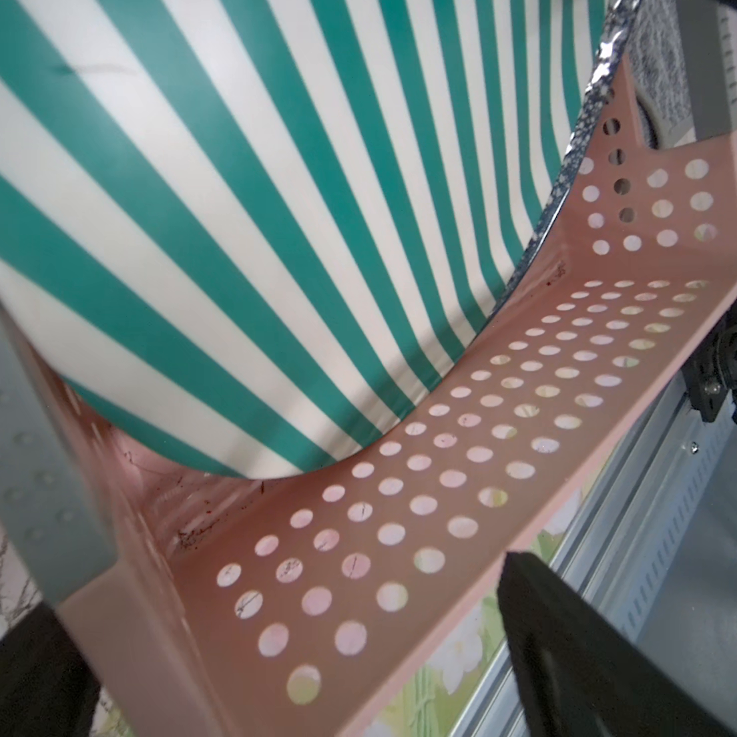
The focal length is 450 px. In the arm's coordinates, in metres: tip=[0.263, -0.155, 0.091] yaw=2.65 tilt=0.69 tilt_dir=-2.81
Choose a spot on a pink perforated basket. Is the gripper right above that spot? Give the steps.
Pink perforated basket: pixel (280, 596)
Spot straight below the gripper: (205, 481)
Gap right in the image ≈ 0.009 m
Gap up in the image ≈ -0.021 m
Image right, in the arm's axes = (cos(yaw), sin(yaw)) = (cos(2.65), sin(2.65)) = (-0.882, 0.472)
Image up, in the arm's axes = (-sin(yaw), cos(yaw)) = (-0.472, -0.882)
Move = gap right · image right + gap up · image up = 0.009 · (-0.882, 0.472) + (-0.021) · (-0.472, -0.882) = (0.002, 0.023) m
New position = tip + move = (0.263, -0.155) + (0.002, 0.023) = (0.265, -0.132) m
Length of the move = √(0.002² + 0.023²) = 0.023 m
Lined up (within 0.02 m)? 0.023 ≥ 0.02, so no
